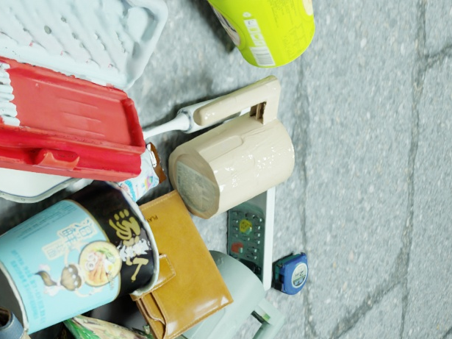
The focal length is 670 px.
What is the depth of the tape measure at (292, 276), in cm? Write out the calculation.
Endpoints: (292, 253), (292, 295)
Real size ≈ 5.6 cm
Size in the image = 295 - 253 = 42 px
Depth = focal length * real size / size in the image = 670 * 5.6 / 42 = 89.3 cm
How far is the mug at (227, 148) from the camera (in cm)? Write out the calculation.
Endpoints: (169, 179), (284, 126)
Real size ≈ 12.7 cm
Size in the image = sqrt((284 - 169)^2 + (179 - 126)^2) = 127 px
Depth = focal length * real size / size in the image = 670 * 12.7 / 127 = 67.0 cm
